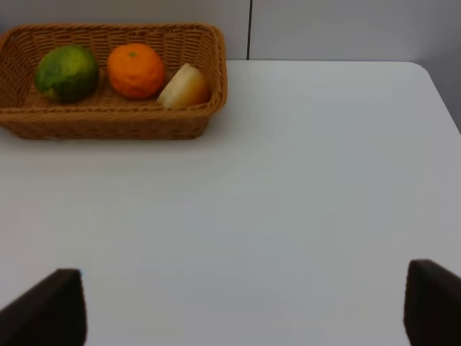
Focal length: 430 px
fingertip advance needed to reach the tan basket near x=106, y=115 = 0.37 m
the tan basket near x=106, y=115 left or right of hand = left
